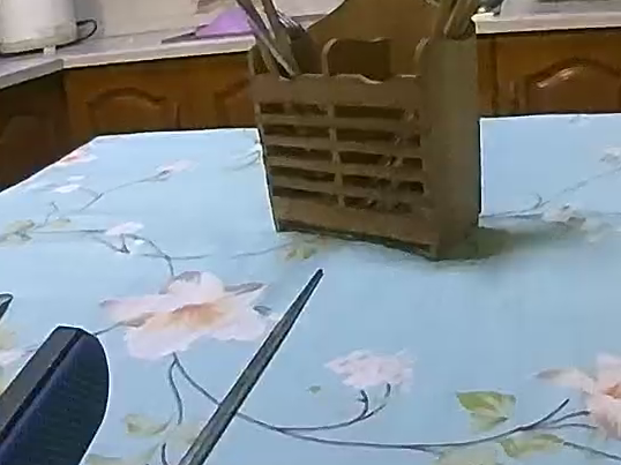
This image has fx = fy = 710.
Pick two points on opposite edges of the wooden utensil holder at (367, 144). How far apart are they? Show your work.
Physical span ≈ 15.7 cm
Opposite edges: (256, 115), (478, 109)
Span in the image = sqrt((478 - 256)^2 + (115 - 109)^2) = 222 px
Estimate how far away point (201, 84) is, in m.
1.605
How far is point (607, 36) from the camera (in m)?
1.447
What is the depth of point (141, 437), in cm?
27.2
